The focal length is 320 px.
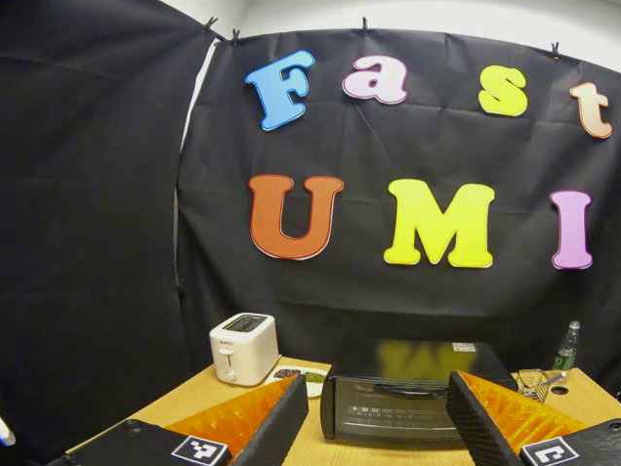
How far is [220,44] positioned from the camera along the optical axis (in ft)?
3.436

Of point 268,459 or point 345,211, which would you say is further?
point 345,211

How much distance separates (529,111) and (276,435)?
1.173 m

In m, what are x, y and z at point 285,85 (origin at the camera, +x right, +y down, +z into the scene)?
(-0.119, -0.594, 1.008)

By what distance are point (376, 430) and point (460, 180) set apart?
80.5cm

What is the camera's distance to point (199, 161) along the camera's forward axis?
100.8 centimetres

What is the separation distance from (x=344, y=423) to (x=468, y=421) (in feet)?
1.479

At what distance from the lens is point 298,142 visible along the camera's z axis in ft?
3.240

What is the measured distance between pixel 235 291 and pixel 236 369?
13.91 inches

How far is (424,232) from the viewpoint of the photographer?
0.879 m

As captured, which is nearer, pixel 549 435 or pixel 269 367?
pixel 549 435

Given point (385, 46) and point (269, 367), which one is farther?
point (385, 46)

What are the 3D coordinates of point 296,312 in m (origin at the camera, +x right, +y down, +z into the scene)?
(-0.051, 0.275, 0.942)

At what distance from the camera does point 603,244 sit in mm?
659

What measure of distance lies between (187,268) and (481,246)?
95.7 cm

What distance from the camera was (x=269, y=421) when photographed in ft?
0.313

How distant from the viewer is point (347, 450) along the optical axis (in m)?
0.431

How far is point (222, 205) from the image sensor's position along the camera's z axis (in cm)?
99.6

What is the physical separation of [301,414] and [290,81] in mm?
1133

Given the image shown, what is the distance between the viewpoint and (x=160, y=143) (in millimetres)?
911

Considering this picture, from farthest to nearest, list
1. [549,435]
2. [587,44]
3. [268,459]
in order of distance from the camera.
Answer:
[587,44]
[268,459]
[549,435]

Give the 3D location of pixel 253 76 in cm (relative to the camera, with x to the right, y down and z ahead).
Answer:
(-25.2, -66.2, 103.9)

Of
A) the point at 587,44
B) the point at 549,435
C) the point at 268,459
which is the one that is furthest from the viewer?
the point at 587,44
